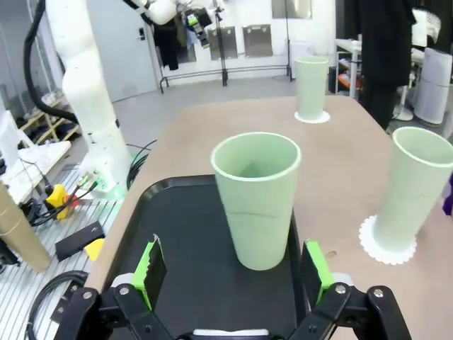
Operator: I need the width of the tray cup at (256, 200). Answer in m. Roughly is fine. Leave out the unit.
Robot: 0.08
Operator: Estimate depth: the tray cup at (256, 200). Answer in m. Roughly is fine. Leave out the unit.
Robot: 0.23
